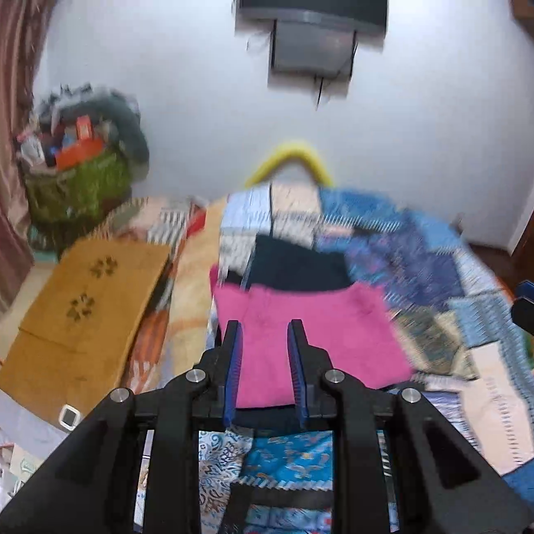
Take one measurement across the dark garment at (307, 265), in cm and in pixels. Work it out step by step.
Real size ≈ 17.3 cm
Edges: (249, 261), (347, 268)
Size in the image = √((347 − 249)² + (268 − 261)²) = 98 px
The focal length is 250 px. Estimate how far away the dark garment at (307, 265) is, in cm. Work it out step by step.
Depth = focal length × real size ÷ size in the image = 250 × 17.3 ÷ 98 = 44.1 cm
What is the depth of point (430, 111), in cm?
101.9
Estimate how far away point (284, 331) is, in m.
0.329
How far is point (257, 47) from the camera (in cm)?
91.5
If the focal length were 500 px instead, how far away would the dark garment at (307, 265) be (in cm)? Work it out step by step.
Depth = focal length × real size ÷ size in the image = 500 × 17.3 ÷ 98 = 88.3 cm
